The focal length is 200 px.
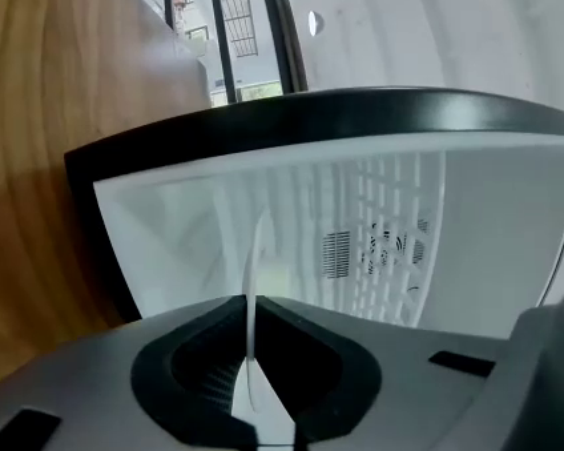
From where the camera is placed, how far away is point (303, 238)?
0.357 meters

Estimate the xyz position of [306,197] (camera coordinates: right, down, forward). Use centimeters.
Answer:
(4.1, -4.5, 32.8)

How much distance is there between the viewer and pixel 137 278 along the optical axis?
0.441 ft

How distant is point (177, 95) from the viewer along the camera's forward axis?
0.331 metres

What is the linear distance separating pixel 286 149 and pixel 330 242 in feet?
0.943

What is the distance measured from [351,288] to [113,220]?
0.405 metres

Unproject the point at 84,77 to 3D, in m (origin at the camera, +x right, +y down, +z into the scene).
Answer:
(-0.198, -0.149, 0.111)

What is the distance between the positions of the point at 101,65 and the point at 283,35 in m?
0.637

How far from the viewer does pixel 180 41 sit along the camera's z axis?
33.7cm

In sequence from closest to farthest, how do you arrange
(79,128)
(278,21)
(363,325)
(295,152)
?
(363,325), (295,152), (79,128), (278,21)

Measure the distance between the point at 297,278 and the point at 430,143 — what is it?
33.0cm

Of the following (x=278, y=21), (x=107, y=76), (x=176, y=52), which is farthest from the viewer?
(x=278, y=21)

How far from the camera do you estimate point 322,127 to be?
9.3 centimetres

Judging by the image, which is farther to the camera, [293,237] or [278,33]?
[278,33]

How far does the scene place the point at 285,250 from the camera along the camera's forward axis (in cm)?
36.4

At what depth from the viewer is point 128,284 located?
5.04 inches

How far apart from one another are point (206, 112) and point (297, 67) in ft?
2.183

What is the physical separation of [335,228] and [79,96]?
0.397 metres

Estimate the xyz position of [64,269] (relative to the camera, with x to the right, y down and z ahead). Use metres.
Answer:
(-0.172, 0.042, 0.106)

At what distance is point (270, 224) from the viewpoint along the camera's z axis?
1.122 feet

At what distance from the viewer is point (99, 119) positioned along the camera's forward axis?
0.466 feet

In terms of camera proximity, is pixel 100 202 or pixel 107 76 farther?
pixel 107 76

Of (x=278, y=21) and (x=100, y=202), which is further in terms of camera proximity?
(x=278, y=21)
